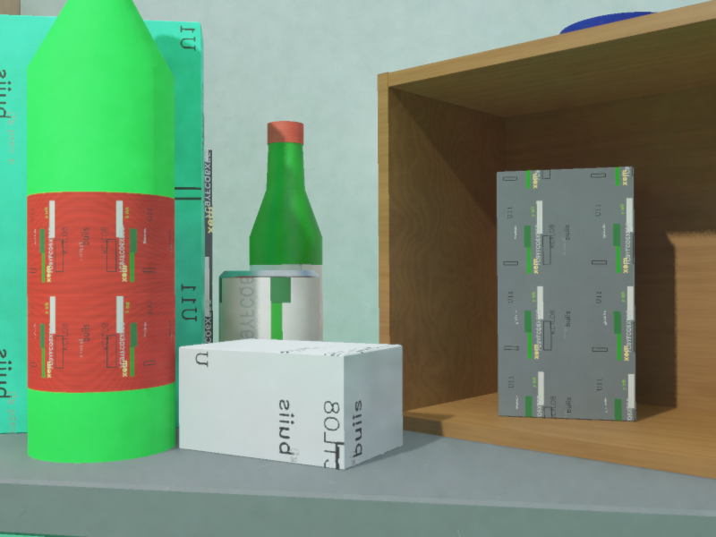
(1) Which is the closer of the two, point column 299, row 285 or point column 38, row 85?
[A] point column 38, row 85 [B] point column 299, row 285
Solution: A
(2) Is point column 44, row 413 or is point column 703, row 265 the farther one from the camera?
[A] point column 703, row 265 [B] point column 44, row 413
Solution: A
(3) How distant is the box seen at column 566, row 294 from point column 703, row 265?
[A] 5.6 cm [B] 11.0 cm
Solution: B
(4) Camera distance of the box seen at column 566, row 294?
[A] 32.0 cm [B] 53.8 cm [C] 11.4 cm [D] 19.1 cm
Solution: B
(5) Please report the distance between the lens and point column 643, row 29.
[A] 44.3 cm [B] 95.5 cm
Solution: A
